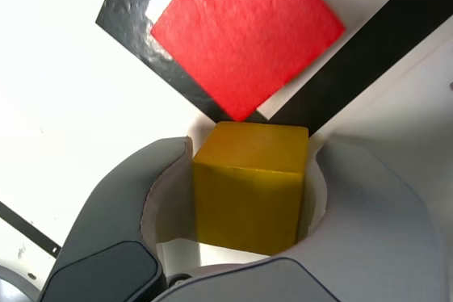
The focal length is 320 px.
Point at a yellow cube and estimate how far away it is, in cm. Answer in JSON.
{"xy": [250, 186], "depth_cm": 10.8}
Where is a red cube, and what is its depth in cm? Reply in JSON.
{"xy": [247, 34], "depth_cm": 8.7}
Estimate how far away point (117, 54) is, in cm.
14.8
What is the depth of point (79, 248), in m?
0.08
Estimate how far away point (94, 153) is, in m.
0.18
